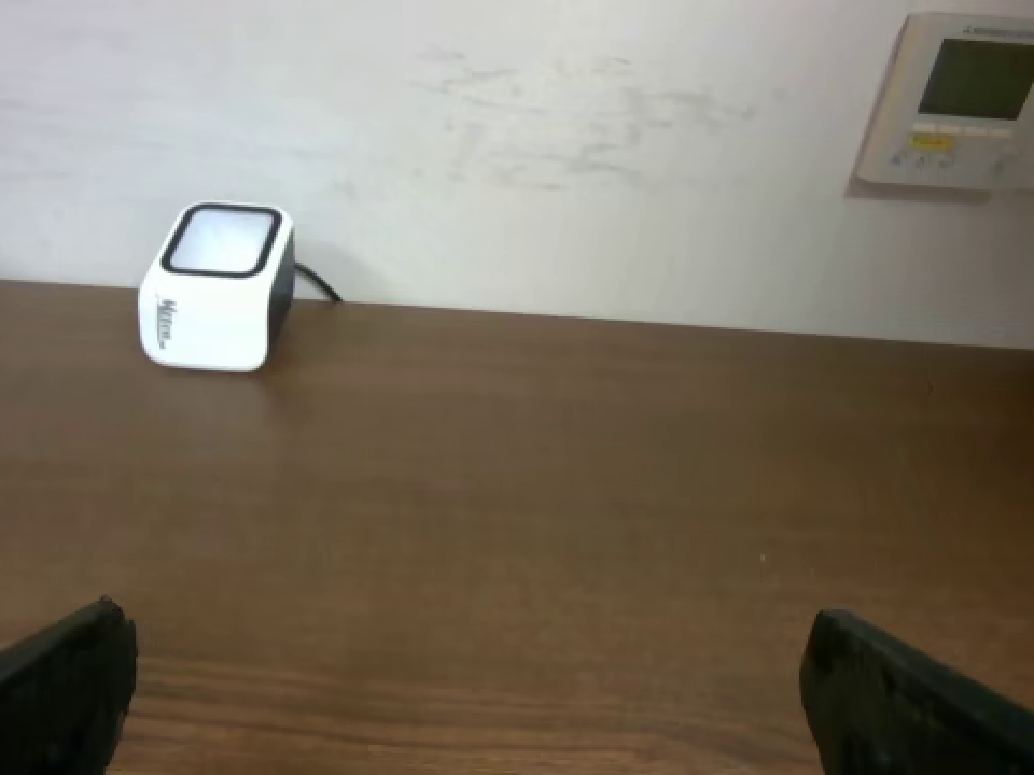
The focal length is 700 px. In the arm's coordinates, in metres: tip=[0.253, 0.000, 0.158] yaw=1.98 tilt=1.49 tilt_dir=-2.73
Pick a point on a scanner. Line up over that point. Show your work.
Scanner: pixel (218, 289)
Spot straight below the gripper: below the image
Error right in the image ≈ -0.166 m
Error up in the image ≈ 0.382 m
Image right, in the arm's axes = (cos(yaw), sin(yaw)) = (cos(1.98), sin(1.98)) = (-0.398, 0.917)
Image up, in the arm's axes = (-sin(yaw), cos(yaw)) = (-0.917, -0.398)
Move = error right × image right + error up × image up = -0.166 × (-0.398, 0.917) + 0.382 × (-0.917, -0.398) = (-0.284, -0.304) m
Goal = tip + move = (0.253, 0.000) + (-0.284, -0.304) = (-0.031, -0.304) m
Distance to move = √((-0.284)² + (-0.304)²) = 0.416 m
Lined up to begin with (within 0.02 m)? 0.416 ≥ 0.02, so no
